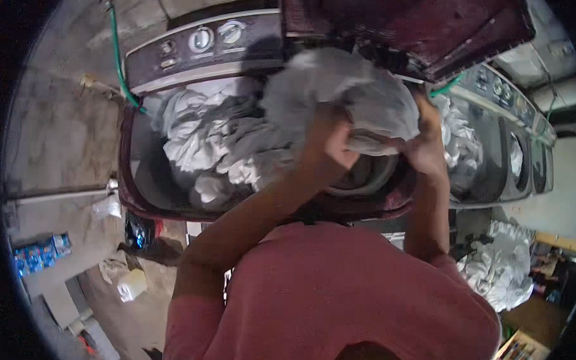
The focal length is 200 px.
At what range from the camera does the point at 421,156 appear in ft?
0.626

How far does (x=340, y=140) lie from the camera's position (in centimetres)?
24.8

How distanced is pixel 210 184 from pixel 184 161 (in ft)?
0.440

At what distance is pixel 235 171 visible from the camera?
1.681 ft

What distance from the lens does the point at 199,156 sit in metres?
0.521

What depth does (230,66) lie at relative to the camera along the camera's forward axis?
1.333 ft

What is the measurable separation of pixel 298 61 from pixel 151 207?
1.805 ft

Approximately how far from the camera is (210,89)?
571mm

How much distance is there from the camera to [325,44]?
0.332m

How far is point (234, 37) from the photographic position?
34.8 centimetres

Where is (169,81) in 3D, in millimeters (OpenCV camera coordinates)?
(-328, -265, 412)

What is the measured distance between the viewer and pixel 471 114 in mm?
541

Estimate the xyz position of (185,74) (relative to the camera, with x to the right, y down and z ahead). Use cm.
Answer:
(-27.2, -27.2, 40.8)

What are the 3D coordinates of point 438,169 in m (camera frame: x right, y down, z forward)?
(0.197, -0.015, 0.202)
